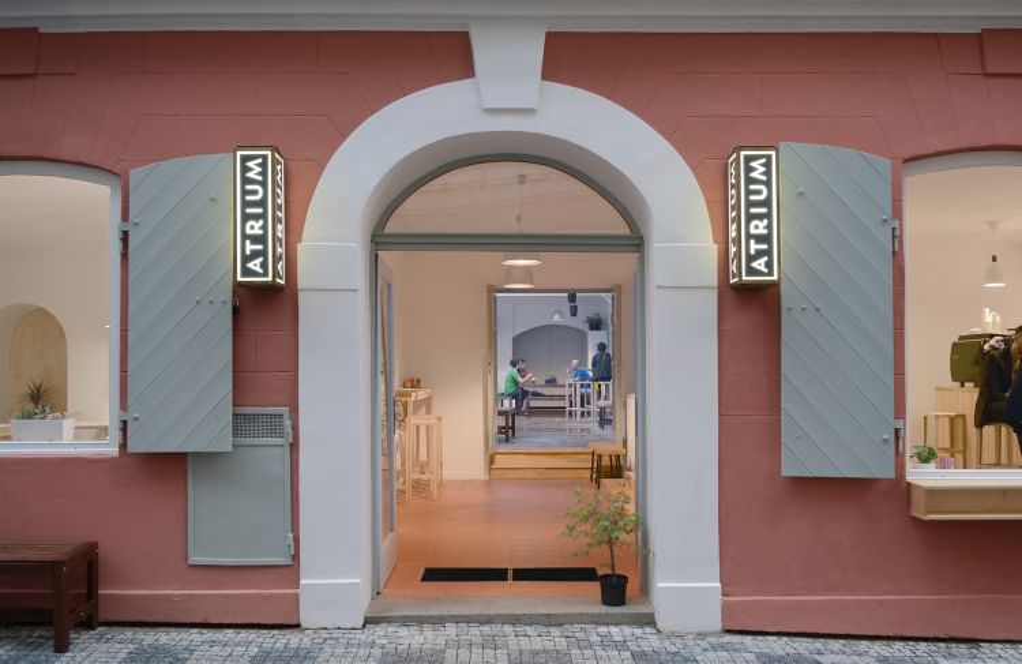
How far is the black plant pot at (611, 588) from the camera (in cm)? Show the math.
Edge pixels: (613, 573), (613, 607)
Actual size ≈ 21.5 cm
Size in pixels = 607 - 573 = 34 px
Focal length ≈ 750 px
Distance = focal length · actual size / size in pixels = 750 · 21.5 / 34 = 474.3 cm
